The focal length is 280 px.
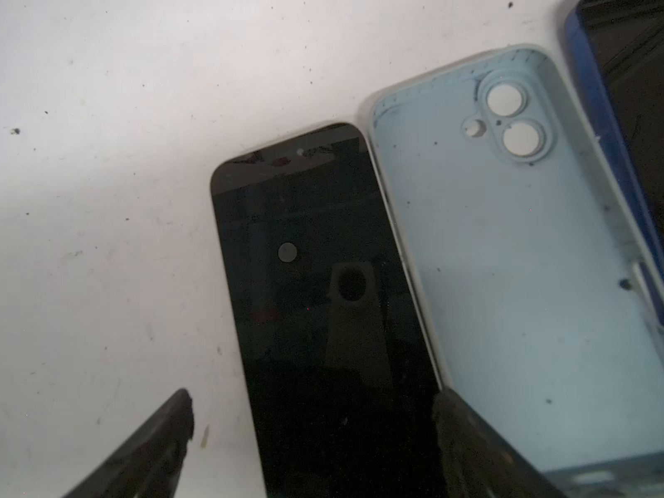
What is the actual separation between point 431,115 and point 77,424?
0.204 meters

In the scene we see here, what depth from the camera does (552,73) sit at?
0.123 meters

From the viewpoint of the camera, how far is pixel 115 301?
126mm

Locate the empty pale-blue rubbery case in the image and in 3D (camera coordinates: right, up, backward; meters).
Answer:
[517,259], at (0.071, -0.004, -0.114)

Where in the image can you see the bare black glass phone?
(311, 280)

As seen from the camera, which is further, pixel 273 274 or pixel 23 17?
pixel 23 17

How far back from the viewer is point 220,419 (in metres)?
0.114

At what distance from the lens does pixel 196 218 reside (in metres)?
0.129

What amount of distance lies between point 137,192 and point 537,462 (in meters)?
0.196

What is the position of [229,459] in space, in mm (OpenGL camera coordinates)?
(-42, -79, -111)

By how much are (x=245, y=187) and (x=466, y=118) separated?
0.099 metres

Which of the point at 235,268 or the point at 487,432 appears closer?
the point at 487,432

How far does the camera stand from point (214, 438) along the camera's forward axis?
4.46 inches

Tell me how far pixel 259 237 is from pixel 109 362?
8.9 cm

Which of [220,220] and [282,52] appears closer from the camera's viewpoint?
[220,220]

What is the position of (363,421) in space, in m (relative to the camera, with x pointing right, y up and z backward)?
(0.011, -0.058, -0.103)

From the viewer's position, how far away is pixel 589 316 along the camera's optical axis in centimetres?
10.9

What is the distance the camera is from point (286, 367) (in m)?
0.108

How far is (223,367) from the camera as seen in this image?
0.384 ft
